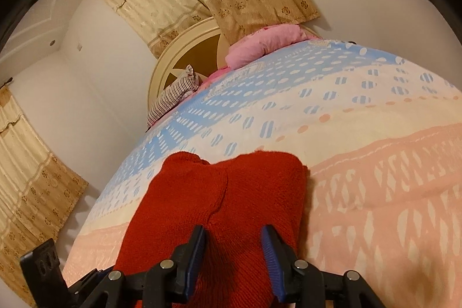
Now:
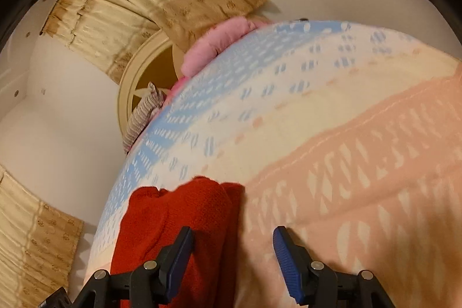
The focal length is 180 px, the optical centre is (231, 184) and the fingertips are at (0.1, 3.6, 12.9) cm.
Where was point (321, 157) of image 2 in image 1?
[386, 157]
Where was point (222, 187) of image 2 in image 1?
[301, 163]
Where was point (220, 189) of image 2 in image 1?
[300, 164]
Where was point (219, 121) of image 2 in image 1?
[277, 110]
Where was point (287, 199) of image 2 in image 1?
[356, 184]
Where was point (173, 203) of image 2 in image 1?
[233, 169]
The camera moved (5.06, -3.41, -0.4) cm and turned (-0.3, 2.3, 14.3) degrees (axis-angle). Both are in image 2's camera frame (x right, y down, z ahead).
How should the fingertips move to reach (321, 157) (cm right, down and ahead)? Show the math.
Match in image 1: (386, 157)
Lens distortion: too large to triangulate
Estimated depth ≈ 11.7 cm
Right of the camera ≈ 6.5 cm
Down from the camera ≈ -1.9 cm
Offset = (right, down, depth) − fingertips = (6.5, -1.9, 11.7) − (0.1, 3.6, 12.9) = (6.4, -5.5, -1.2) cm
Is that point where the fingertips would close? no
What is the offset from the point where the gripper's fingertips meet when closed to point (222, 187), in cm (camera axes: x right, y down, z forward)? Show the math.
Match in image 1: (301, 163)
Lens distortion: small
Without the rotation = (301, 163) rotated by (0.3, -2.3, -14.3) degrees = (286, 147)
Parallax in x = 286 − 222 = 64 px
Pixels from centre = 286 − 231 = 55 px
Depth = (focal length × move right − pixels from centre × move ahead) ÷ parallax = (180 × 5.06 − 55 × (-0.4)) ÷ 64 = (910.8 − (-22)) ÷ 64 = 932.8 ÷ 64 = 14.6 cm
Right of the camera = (x − centre x) × depth ÷ focal length = (222 − 231) × 14.6 ÷ 180 = -0.7 cm
Down from the camera = (y − centre y) × depth ÷ focal length = (187 − 184) × 14.6 ÷ 180 = 0.2 cm
Offset = (right, down, depth) − fingertips = (-0.7, 0.2, 14.6) − (0.1, 3.6, 12.9) = (-0.8, -3.4, 1.7) cm
Is that point where the fingertips would close? no
